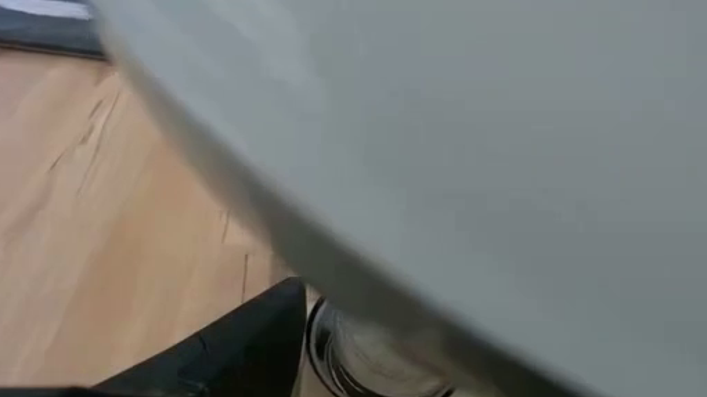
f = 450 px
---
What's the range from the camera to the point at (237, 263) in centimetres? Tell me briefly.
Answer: Looks like 21.9 centimetres.
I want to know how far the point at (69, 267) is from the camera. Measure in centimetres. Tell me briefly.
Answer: That's 20.6 centimetres.
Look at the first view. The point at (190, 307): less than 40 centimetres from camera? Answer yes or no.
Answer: yes
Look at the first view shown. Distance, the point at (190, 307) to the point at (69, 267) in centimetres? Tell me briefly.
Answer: Roughly 5.9 centimetres.
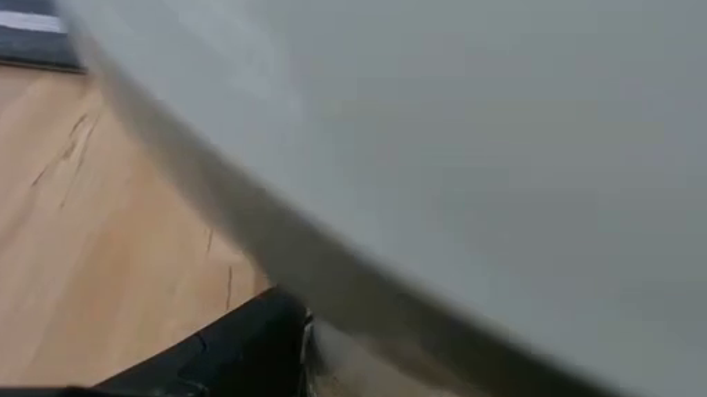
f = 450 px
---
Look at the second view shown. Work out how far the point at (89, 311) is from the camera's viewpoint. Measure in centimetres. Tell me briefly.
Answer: About 19.7 centimetres.
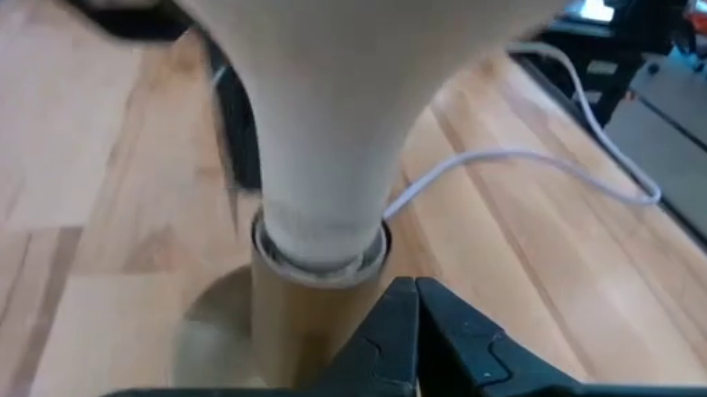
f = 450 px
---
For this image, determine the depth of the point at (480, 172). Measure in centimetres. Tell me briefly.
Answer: Its depth is about 31.1 centimetres.
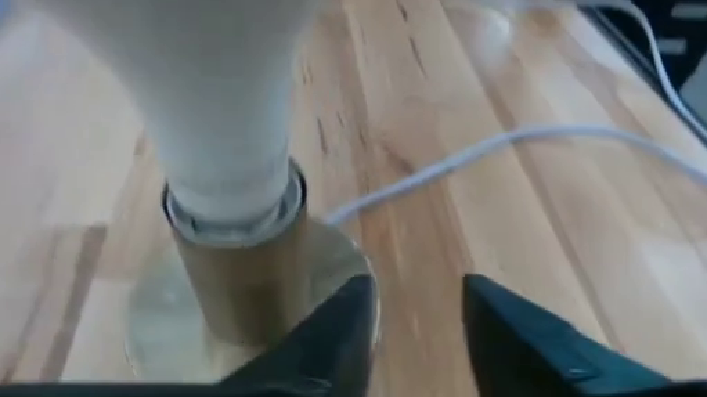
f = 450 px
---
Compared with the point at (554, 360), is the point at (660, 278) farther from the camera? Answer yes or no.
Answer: yes
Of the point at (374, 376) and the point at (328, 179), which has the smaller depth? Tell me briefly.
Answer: That would be the point at (374, 376).
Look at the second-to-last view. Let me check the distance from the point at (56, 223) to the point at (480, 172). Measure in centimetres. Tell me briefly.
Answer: About 25.0 centimetres apart.
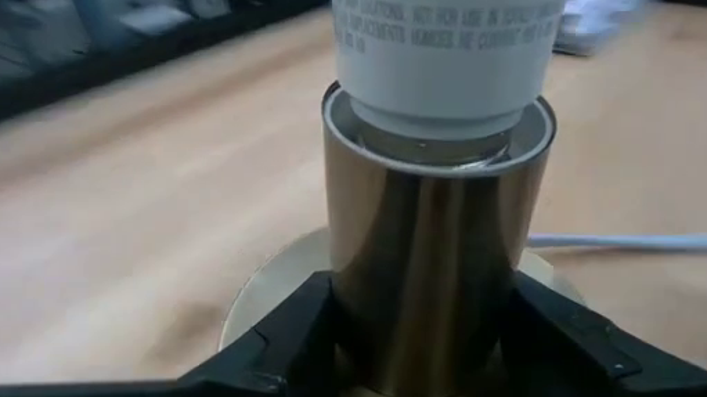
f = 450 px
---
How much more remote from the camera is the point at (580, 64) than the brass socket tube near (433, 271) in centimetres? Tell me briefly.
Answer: About 21.0 centimetres.
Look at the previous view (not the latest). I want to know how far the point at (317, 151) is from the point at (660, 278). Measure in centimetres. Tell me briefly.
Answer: The distance is about 19.5 centimetres.
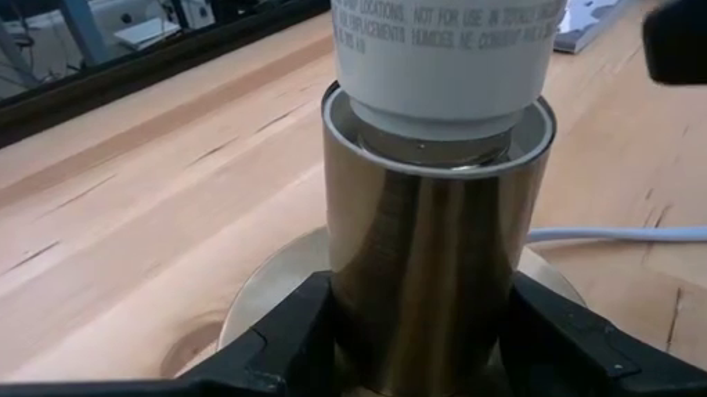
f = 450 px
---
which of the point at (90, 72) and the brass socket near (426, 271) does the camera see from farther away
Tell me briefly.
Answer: That would be the point at (90, 72).
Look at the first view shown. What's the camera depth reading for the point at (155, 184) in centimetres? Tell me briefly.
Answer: The depth is 25.2 centimetres.
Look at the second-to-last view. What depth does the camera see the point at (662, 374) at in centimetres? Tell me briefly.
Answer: That's 5.7 centimetres.
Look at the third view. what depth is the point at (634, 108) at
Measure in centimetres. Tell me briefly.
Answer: It's about 242.7 centimetres away.
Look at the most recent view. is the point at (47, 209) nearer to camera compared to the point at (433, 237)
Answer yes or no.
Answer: no
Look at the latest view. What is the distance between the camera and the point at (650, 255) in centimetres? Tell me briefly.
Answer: About 14.6 centimetres from the camera.
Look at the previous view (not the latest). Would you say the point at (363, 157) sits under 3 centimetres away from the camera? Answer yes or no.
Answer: no
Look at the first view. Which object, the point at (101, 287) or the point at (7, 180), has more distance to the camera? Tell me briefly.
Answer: The point at (7, 180) is further away.
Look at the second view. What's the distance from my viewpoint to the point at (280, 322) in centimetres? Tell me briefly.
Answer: Depth: 8.5 centimetres.
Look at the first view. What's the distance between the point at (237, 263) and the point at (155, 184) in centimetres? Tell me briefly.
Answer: That's roughly 7.3 centimetres.
